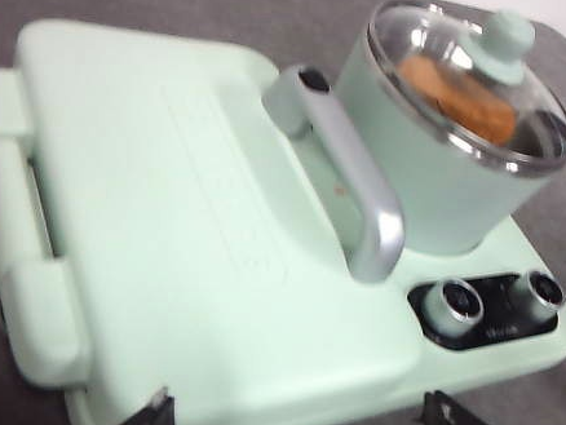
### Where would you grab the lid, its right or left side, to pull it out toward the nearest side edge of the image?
right

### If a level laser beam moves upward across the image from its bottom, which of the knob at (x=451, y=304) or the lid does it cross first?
the knob

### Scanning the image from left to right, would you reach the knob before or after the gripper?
after

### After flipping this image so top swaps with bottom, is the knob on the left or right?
right

